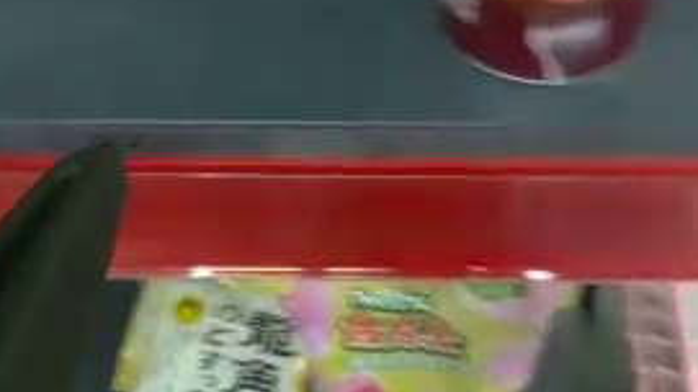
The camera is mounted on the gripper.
Estimate depth: the point at (52, 107). (in millimeters)
Answer:
About 258 millimeters
Find out if the point at (526, 86) is farther than 500 millimeters from the camera
Answer:
No
Where along the depth axis is the point at (470, 145), counting from the camera (millimeters)?
Answer:
About 240 millimeters
So how far away from us is the point at (457, 235) in this picture (millimeters)?
Answer:
About 250 millimeters
Estimate the camera's range to the point at (681, 1). (in millimeters)
Answer:
About 265 millimeters
camera to the point at (601, 272) distance pls
(in millimeters)
Answer:
About 255 millimeters
Check whether the distance from the camera to the point at (173, 112) exceeds 400 millimeters.
Answer:
No
